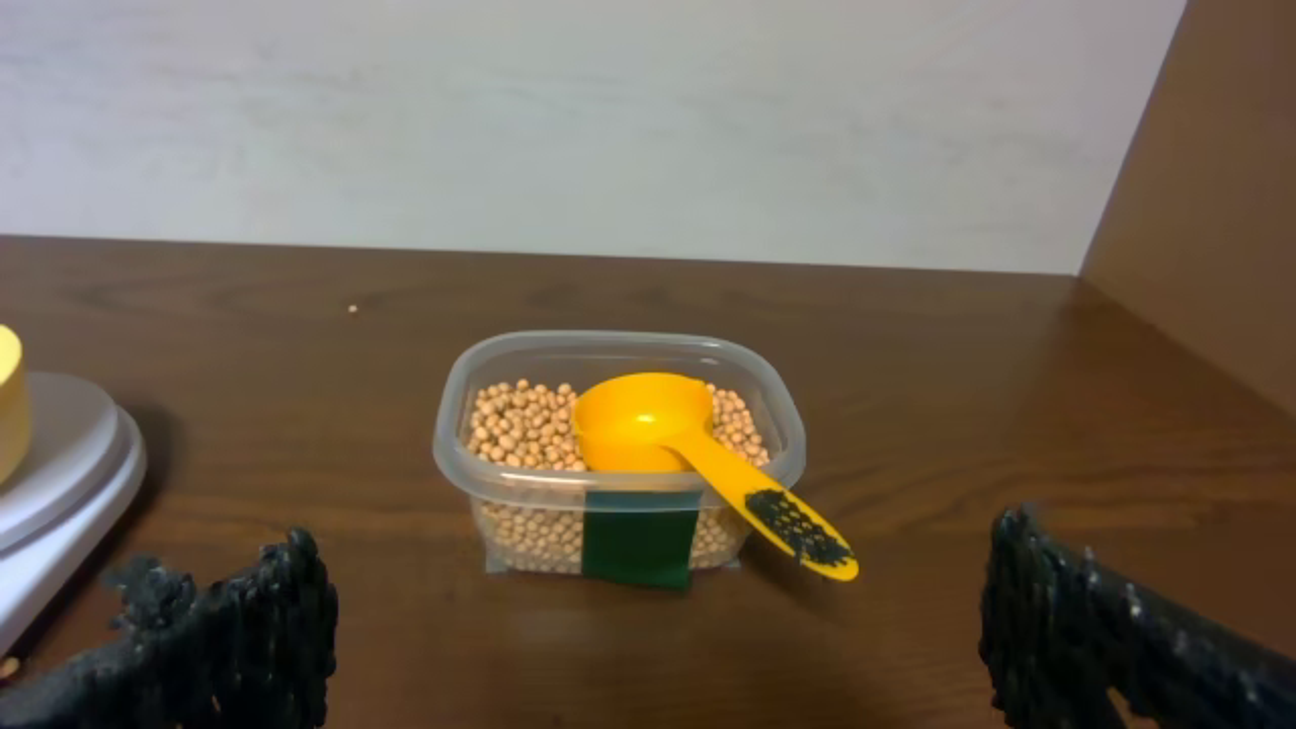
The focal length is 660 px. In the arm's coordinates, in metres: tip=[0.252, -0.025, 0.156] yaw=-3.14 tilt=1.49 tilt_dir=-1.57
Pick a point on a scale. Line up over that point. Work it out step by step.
Scale: pixel (69, 436)
Where the gripper would land: below the image
Offset right in the image ≈ -0.255 m
Offset up in the image ≈ 0.173 m
Image right, in the arm's axes = (cos(yaw), sin(yaw)) = (cos(-3.14), sin(-3.14)) = (-1.000, -0.002)
Image up, in the arm's axes = (-sin(yaw), cos(yaw)) = (0.002, -1.000)
Move = offset right × image right + offset up × image up = -0.255 × (-1.000, -0.002) + 0.173 × (0.002, -1.000) = (0.255, -0.172) m
Target = tip + move = (0.252, -0.025) + (0.255, -0.172) = (0.507, -0.197) m
Distance to move = √(0.255² + (-0.172)²) = 0.308 m
Lined up before the move (within 0.02 m)? 0.308 ≥ 0.02, so no
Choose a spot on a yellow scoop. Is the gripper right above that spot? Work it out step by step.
Yellow scoop: pixel (644, 412)
Where the gripper would land: below the image
Offset right in the image ≈ 0.006 m
Offset up in the image ≈ 0.191 m
Image right, in the arm's axes = (cos(yaw), sin(yaw)) = (cos(-3.14), sin(-3.14)) = (-1.000, -0.002)
Image up, in the arm's axes = (-sin(yaw), cos(yaw)) = (0.002, -1.000)
Move = offset right × image right + offset up × image up = 0.006 × (-1.000, -0.002) + 0.191 × (0.002, -1.000) = (-0.006, -0.191) m
Target = tip + move = (0.252, -0.025) + (-0.006, -0.191) = (0.246, -0.216) m
Distance to move = √((-0.006)² + (-0.191)²) = 0.191 m
Lined up (within 0.02 m)? 0.191 ≥ 0.02, so no
